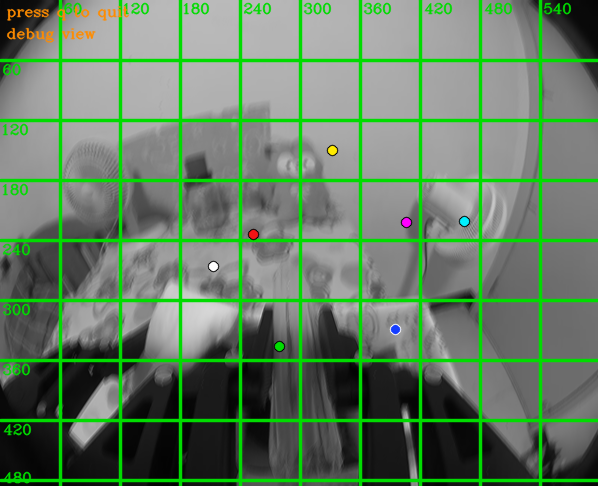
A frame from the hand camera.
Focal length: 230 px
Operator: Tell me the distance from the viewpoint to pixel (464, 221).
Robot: 51.9 cm
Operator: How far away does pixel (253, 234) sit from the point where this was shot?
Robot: 51.6 cm
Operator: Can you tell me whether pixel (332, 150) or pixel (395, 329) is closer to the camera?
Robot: pixel (395, 329)
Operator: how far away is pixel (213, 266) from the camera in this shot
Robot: 43.3 cm
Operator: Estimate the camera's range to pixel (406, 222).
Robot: 75.1 cm
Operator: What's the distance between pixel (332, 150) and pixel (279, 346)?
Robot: 60.8 cm
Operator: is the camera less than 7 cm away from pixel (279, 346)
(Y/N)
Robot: N
